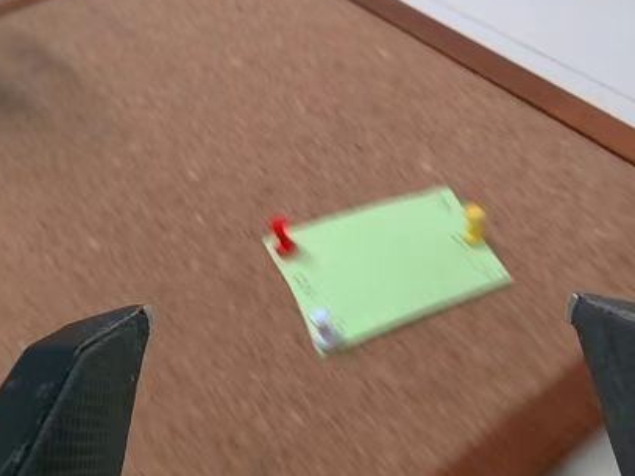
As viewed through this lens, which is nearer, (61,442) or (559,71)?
(61,442)

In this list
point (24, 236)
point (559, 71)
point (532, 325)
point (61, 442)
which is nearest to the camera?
point (61, 442)

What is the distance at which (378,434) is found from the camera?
17.5cm

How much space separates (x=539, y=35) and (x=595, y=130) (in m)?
0.098

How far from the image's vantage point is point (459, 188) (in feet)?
0.794

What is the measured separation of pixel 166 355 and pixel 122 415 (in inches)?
4.30

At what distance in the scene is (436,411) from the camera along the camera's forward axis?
7.07 inches

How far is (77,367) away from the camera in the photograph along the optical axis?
0.073 m

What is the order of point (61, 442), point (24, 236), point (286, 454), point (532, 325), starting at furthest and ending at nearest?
1. point (24, 236)
2. point (532, 325)
3. point (286, 454)
4. point (61, 442)

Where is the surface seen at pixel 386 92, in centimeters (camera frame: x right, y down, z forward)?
(3.1, -6.6, 28.5)

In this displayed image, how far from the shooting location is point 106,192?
0.248 meters

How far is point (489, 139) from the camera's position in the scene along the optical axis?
260 millimetres

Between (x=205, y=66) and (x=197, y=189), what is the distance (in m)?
0.089

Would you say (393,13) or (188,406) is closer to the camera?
(188,406)

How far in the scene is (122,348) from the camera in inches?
3.51

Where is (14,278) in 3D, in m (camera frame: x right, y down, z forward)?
(-0.110, 0.015, 0.220)

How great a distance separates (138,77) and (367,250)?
159 millimetres

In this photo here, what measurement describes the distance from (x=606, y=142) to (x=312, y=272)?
0.135 meters

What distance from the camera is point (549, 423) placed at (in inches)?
6.85

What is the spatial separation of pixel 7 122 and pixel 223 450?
199 millimetres

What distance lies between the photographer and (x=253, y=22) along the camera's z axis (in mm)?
335

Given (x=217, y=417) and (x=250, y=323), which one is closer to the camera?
(x=217, y=417)

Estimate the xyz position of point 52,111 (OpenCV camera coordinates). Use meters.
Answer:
(-0.125, -0.060, 0.289)
